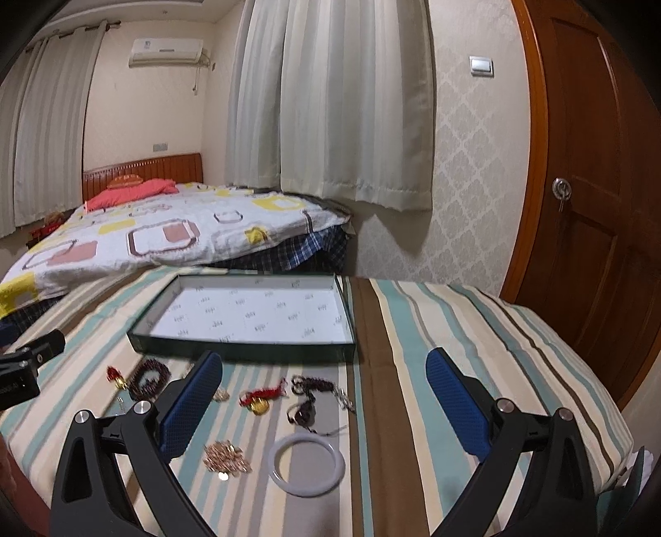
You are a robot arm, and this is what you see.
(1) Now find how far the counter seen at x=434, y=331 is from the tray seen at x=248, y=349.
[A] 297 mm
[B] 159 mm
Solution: A
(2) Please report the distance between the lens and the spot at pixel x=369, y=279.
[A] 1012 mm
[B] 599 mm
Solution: B
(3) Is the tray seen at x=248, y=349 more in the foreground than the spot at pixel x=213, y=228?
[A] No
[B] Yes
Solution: B
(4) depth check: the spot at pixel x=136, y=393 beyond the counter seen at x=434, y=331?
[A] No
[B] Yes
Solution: A
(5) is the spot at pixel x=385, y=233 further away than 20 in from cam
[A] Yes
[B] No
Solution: A
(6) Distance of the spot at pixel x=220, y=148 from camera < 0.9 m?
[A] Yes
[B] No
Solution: B
